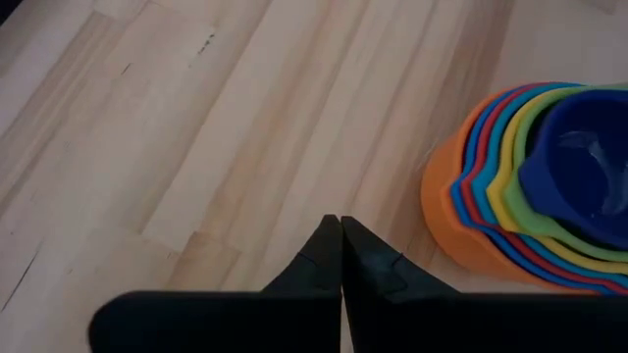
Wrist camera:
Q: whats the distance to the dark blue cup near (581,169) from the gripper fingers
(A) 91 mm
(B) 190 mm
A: A
